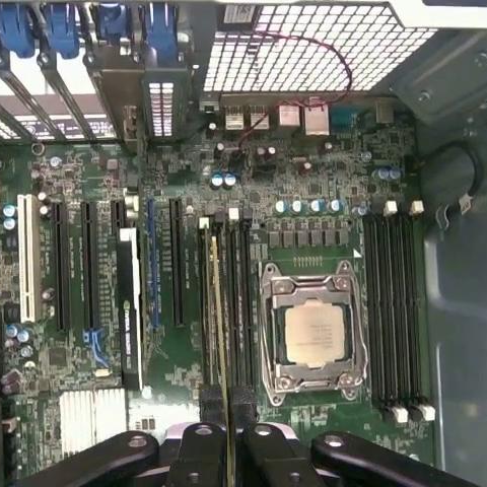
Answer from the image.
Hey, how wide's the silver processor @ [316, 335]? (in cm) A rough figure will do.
4
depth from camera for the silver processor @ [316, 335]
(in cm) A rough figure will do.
29
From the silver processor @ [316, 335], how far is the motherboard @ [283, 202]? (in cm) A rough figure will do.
10
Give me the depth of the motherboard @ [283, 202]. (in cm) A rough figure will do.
29
